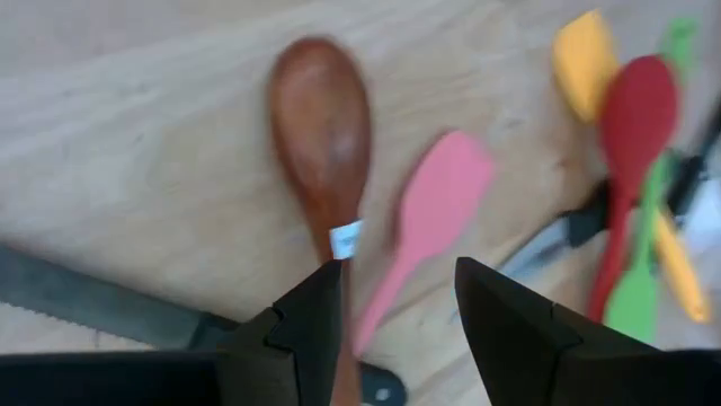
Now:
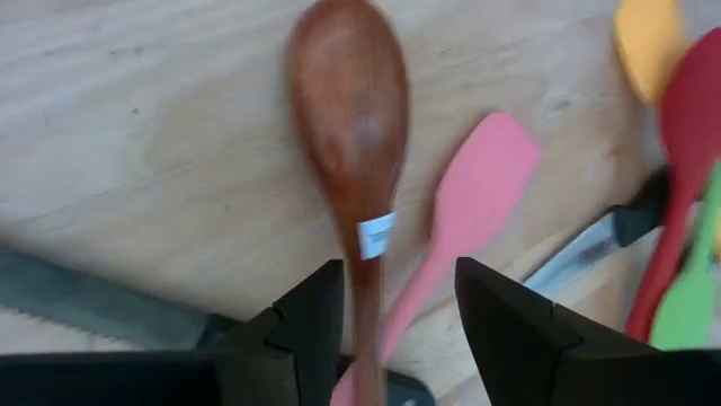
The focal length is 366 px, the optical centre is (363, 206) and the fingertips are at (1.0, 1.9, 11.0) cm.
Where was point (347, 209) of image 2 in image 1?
[321, 218]
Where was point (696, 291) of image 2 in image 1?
[641, 288]
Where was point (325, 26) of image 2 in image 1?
[298, 65]
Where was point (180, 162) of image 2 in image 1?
[176, 181]
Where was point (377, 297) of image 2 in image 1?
[348, 292]
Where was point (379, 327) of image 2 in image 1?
[352, 323]
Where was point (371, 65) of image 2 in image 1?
[338, 97]
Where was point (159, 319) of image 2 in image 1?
[157, 318]
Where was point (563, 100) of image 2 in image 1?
[514, 120]
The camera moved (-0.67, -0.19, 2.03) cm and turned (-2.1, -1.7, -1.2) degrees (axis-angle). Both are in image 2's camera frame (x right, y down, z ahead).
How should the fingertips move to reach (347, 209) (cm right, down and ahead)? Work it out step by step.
In image 1: (321, 218)
Lens distortion: small
Without the rotation = (321, 218) rotated by (2.1, 1.7, 1.2) degrees = (332, 204)
Disparity in x = 332 - 347 = -15 px
Pixels from centre = 332 - 363 = -31 px
Depth = (focal length × move right - pixels from centre × move ahead) / disparity = (366 × (-0.67) - (-31) × 2.03) / (-15) = (-245.22 - (-62.93)) / (-15) = -182.29 / (-15) = 12.2 cm
Right of the camera = (x - centre x) × depth / focal length = (347 - 363) × 12.2 / 366 = -0.5 cm
Down from the camera = (y - centre y) × depth / focal length = (209 - 206) × 12.2 / 366 = 0.1 cm
Offset = (right, down, depth) - fingertips = (-0.5, 0.1, 12.2) - (1.0, 1.9, 11.0) = (-1.5, -1.8, 1.2) cm
Would closing now pinch that exact spot? no
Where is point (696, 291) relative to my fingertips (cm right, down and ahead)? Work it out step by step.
In image 1: (641, 288)
Lens distortion: small
Without the rotation = (641, 288) rotated by (2.1, 1.7, 1.2) degrees = (655, 282)
Disparity in x = 655 - 696 = -41 px
Pixels from centre = 655 - 363 = 292 px
Depth = (focal length × move right - pixels from centre × move ahead) / disparity = (366 × (-0.67) - 292 × 2.03) / (-41) = (-245.22 - 592.76) / (-41) = -837.98 / (-41) = 20.4 cm
Right of the camera ≈ 18.8 cm
Down from the camera ≈ 4.8 cm
Offset = (right, down, depth) - fingertips = (18.8, 4.8, 20.4) - (1.0, 1.9, 11.0) = (17.8, 2.9, 9.4) cm
Would closing now pinch that exact spot? no
